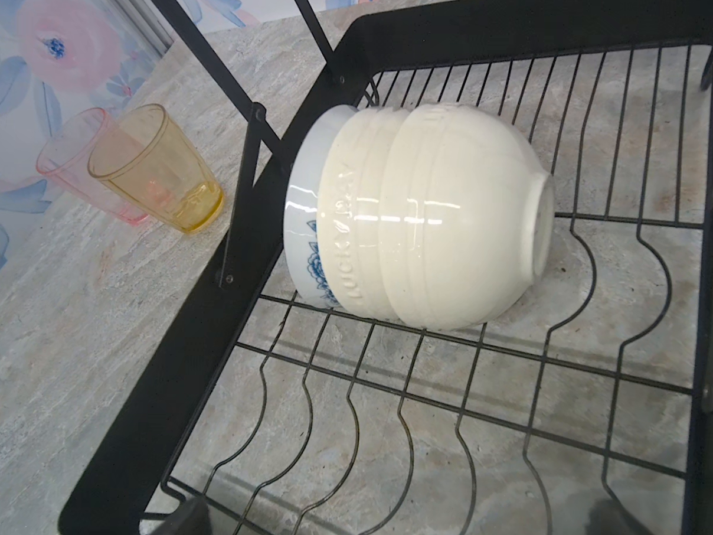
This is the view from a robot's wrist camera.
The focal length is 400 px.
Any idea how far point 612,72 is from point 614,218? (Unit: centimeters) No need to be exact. 14
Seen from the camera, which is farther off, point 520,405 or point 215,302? point 215,302
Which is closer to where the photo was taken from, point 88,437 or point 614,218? point 614,218
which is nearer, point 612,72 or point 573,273 point 573,273
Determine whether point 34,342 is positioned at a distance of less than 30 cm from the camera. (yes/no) No
